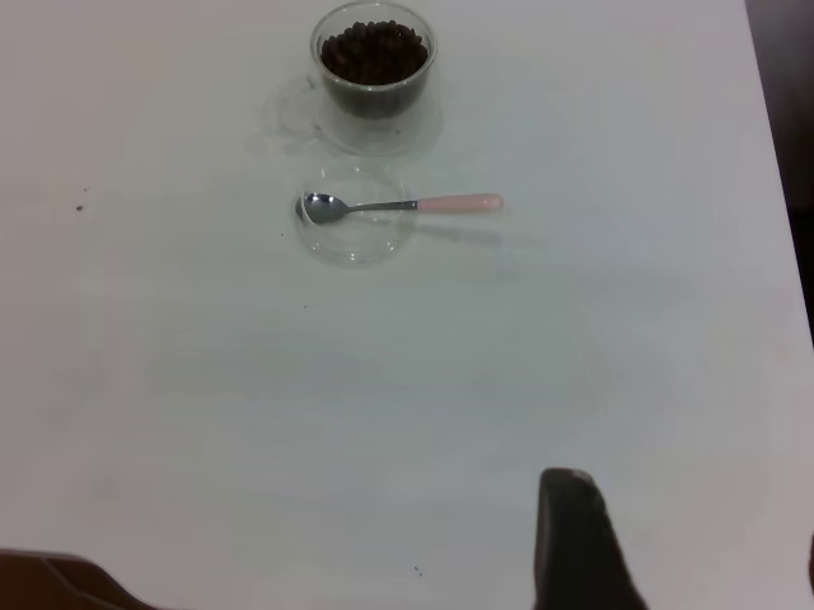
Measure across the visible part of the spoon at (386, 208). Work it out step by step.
Physical size ~ 14.8 cm
Endpoints: (295, 208), (497, 208)
Size in the image = 497 - 295 = 202 px
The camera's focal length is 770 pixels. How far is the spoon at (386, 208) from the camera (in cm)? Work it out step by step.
Depth = focal length * physical size / size in the image = 770 * 14.8 / 202 = 56.4 cm
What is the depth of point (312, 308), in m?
0.526
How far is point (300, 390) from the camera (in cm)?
49.6
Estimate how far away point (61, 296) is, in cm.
52.9
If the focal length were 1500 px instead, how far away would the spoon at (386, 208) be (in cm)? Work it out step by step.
Depth = focal length * physical size / size in the image = 1500 * 14.8 / 202 = 109.9 cm
